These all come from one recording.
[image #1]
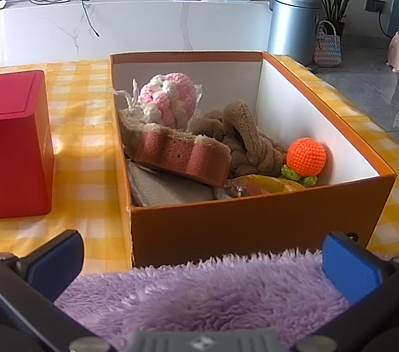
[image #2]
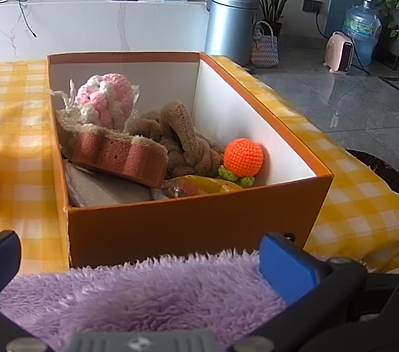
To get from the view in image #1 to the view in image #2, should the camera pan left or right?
right
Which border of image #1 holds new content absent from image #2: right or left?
left
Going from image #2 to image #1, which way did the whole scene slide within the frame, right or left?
right
